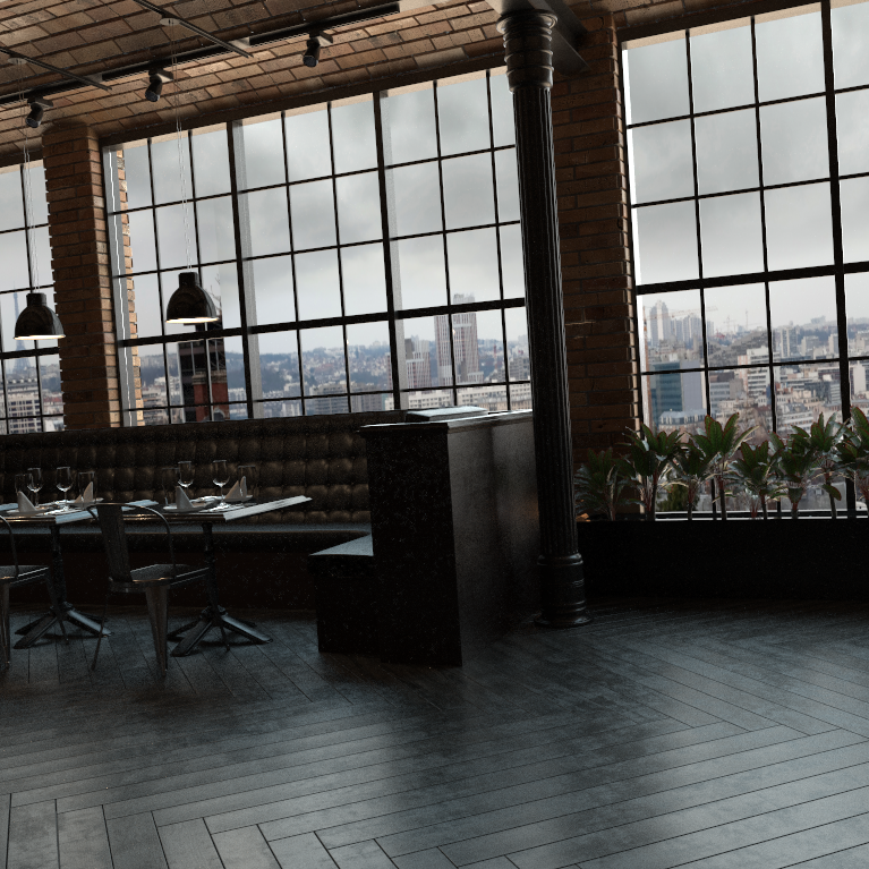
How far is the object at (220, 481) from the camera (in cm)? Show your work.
Edges: (218, 459), (222, 499)
True span ≈ 22.5 cm
Span in the image = sqrt((222 - 218)^2 + (499 - 459)^2) = 40 px
Focal length ≈ 1000 px
Distance from the camera = focal length * true span / span in the image = 1000 * 22.5 / 40 = 562.5 cm
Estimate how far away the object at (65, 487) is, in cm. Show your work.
Edges: (64, 465), (64, 508)
True span ≈ 25.1 cm
Span in the image = 508 - 465 = 43 px
Distance from the camera = focal length * true span / span in the image = 1000 * 25.1 / 43 = 583.7 cm
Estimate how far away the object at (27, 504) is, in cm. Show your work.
Edges: (17, 492), (44, 511)
True span ≈ 19.3 cm
Span in the image = sqrt((44 - 17)^2 + (511 - 492)^2) = 33 px
Distance from the camera = focal length * true span / span in the image = 1000 * 19.3 / 33 = 584.8 cm
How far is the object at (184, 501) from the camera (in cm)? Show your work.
Edges: (175, 487), (206, 505)
True span ≈ 19.4 cm
Span in the image = sqrt((206 - 175)^2 + (505 - 487)^2) = 36 px
Distance from the camera = focal length * true span / span in the image = 1000 * 19.4 / 36 = 538.9 cm
